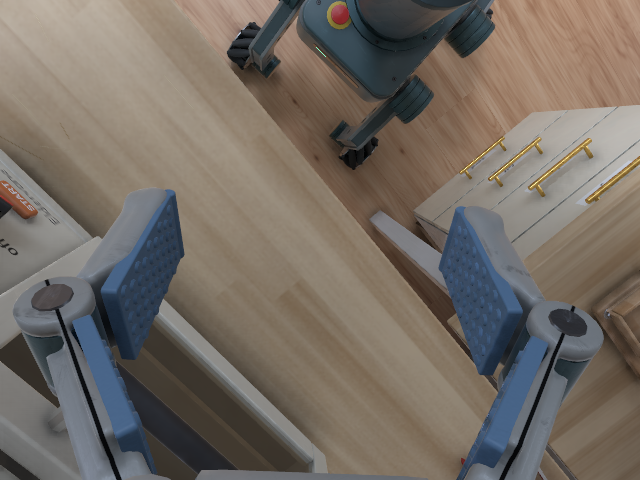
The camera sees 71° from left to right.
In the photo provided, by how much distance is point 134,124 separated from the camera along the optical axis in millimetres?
397

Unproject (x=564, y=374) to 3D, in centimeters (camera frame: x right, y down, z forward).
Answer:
(5.2, 2.9, 9.6)

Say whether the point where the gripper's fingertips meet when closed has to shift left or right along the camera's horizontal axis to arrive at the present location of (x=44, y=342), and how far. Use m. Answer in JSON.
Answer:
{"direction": "left", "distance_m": 0.054}

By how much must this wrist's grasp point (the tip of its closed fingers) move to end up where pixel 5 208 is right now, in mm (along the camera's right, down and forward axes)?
(-195, -20, 143)

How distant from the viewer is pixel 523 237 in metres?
0.770

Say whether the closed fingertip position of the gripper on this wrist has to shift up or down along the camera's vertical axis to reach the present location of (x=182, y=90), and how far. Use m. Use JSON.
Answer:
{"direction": "up", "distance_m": 0.132}

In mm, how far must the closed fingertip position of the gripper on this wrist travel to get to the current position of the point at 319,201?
297

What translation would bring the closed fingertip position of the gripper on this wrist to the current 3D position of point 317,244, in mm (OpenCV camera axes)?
(-1, 5, 305)

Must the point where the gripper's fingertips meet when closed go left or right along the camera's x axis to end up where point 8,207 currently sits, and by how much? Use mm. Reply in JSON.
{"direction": "left", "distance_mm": 194}

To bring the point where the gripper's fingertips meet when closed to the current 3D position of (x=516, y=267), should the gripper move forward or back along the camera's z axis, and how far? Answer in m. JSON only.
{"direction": "back", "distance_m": 0.025}

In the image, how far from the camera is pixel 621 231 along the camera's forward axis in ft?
1.921

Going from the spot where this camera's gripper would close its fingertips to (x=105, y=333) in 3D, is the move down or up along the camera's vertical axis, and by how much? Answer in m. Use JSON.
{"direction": "down", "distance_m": 0.022}

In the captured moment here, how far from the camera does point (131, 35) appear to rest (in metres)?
0.380

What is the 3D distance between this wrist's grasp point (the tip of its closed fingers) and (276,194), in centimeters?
29.5

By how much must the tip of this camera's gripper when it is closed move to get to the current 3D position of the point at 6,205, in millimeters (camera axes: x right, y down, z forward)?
(-195, -21, 142)

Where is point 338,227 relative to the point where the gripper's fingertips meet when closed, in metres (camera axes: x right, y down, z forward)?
(0.020, -0.012, 0.303)

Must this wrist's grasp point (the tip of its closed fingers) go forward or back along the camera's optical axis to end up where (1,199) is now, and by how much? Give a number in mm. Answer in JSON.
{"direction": "forward", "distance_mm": 141}
